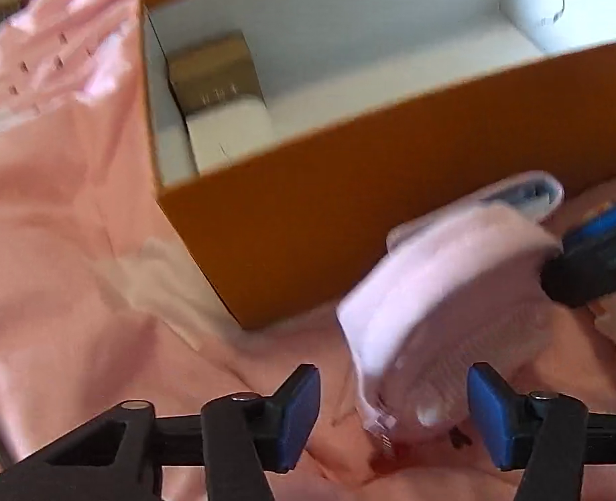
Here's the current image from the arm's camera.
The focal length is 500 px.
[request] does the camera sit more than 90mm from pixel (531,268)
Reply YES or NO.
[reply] YES.
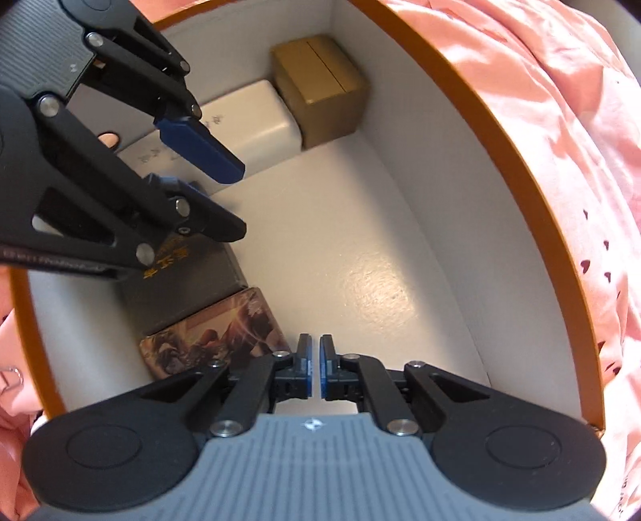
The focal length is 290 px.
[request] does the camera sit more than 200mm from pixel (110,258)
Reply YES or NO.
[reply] NO.
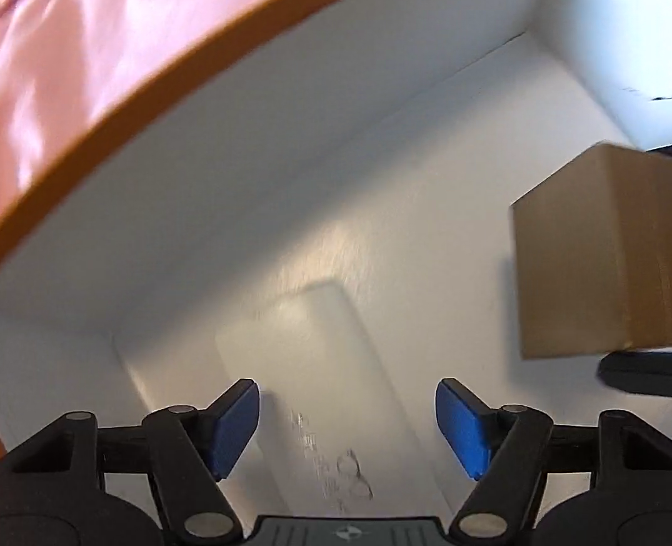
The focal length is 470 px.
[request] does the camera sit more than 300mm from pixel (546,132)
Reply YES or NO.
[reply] NO.
